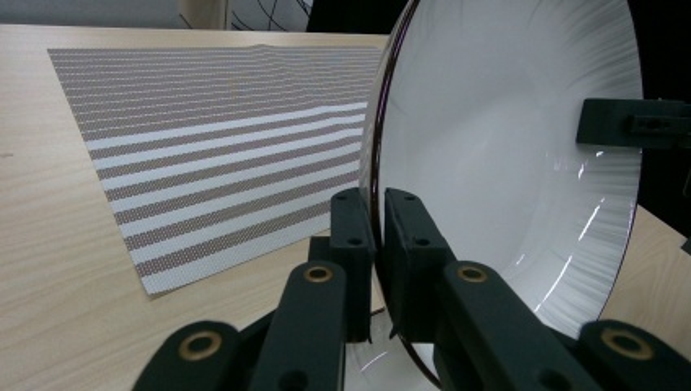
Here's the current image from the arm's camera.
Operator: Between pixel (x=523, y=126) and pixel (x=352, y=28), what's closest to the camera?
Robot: Pixel (x=523, y=126).
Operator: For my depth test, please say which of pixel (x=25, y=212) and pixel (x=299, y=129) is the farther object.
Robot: Pixel (x=299, y=129).
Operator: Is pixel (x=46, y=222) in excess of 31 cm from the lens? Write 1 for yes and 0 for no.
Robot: 0
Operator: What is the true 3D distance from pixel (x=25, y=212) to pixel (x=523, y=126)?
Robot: 29 cm.
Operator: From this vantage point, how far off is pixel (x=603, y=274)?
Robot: 18 cm.
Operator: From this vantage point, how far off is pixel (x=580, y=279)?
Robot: 18 cm.
